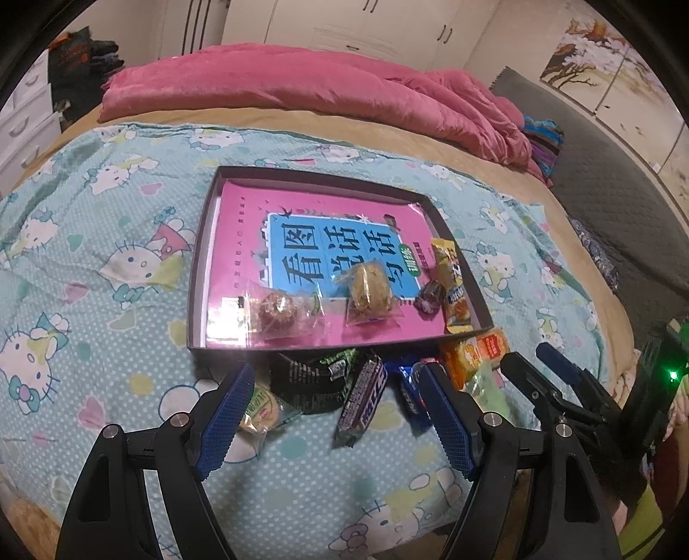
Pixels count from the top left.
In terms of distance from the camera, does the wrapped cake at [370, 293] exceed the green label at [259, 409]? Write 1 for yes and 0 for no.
1
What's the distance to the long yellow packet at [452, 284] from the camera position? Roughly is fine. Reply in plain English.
Somewhere near 11 inches.
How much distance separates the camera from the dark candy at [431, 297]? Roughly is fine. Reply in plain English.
It's roughly 10 inches from the lens.
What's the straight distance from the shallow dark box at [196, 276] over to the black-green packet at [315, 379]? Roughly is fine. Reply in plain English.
About 5 inches apart.
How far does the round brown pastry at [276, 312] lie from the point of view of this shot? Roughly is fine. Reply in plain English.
That's 8 inches.
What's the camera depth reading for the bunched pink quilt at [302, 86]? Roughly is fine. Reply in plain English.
18 inches.
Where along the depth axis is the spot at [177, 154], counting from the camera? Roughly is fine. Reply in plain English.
12 inches, roughly.
